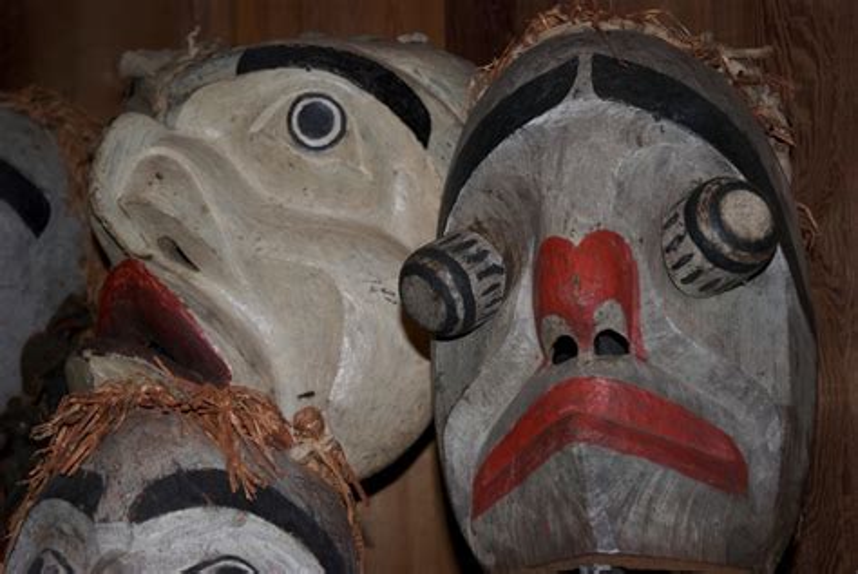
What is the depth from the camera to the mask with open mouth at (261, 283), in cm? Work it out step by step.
Edges: (362, 40), (362, 478)
Physical span across the view: about 29.2 cm
Span in the image = 478 - 40 = 438 px
Focal length: about 2020 px
Distance = focal length * physical span / span in the image = 2020 * 29.2 / 438 = 134.7 cm
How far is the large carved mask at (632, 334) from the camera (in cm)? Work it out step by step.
Edges: (606, 30), (606, 564)
Physical span across the view: about 30.1 cm
Span in the image = 564 - 30 = 534 px
Distance = focal length * physical span / span in the image = 2020 * 30.1 / 534 = 113.9 cm
